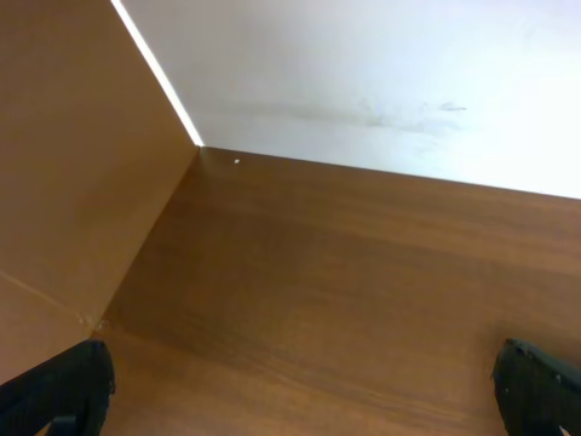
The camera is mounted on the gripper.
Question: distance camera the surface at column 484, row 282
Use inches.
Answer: About 23.8 inches from the camera.

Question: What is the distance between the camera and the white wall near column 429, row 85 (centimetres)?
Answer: The depth is 57.4 centimetres.

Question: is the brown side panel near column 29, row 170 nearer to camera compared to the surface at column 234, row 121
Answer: yes

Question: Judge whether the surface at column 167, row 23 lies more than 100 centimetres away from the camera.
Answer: no

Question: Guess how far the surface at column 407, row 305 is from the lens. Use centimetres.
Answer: Somewhere near 61.1 centimetres.

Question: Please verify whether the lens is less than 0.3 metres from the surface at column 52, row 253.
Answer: no

